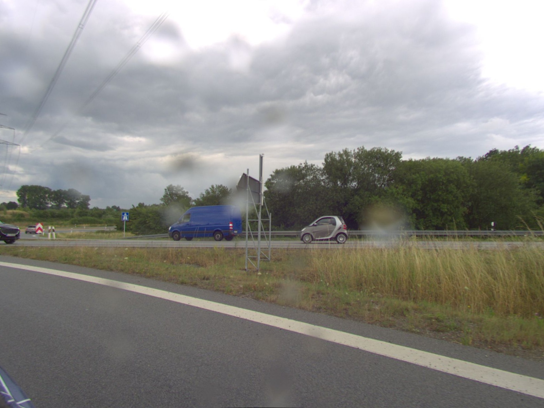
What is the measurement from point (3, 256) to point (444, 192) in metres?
35.4

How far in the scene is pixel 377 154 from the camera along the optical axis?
122 ft

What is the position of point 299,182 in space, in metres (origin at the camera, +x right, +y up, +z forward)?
(2.95, 2.31, 36.80)

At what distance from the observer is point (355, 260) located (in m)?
10.2

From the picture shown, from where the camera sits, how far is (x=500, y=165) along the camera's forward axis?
39.1 metres

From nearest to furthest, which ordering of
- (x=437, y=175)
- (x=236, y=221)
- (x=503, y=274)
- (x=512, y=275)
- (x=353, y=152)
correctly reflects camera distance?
(x=512, y=275)
(x=503, y=274)
(x=236, y=221)
(x=437, y=175)
(x=353, y=152)

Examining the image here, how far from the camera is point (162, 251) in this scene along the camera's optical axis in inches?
497

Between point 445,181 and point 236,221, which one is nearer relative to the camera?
point 236,221

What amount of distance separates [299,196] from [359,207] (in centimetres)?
642

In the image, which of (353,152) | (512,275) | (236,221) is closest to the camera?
(512,275)

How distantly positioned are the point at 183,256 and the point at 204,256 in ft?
3.31

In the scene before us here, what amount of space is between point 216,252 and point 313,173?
98.8ft

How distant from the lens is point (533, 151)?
73376 mm

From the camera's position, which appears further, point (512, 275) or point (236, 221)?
point (236, 221)

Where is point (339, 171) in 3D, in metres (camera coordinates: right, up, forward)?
(7.50, 3.45, 37.72)

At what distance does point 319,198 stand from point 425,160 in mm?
13321

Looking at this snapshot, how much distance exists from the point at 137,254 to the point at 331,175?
28688mm

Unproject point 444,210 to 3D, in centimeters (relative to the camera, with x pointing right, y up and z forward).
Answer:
(1745, -68, 3464)

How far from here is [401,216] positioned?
115ft

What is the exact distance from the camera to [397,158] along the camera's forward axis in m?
37.2

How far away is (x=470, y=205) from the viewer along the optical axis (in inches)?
1527

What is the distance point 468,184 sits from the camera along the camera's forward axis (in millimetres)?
35619

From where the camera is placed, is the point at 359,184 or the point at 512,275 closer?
the point at 512,275
